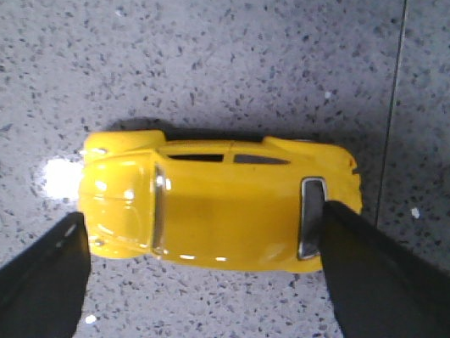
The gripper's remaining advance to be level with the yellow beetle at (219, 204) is 0.02 m.
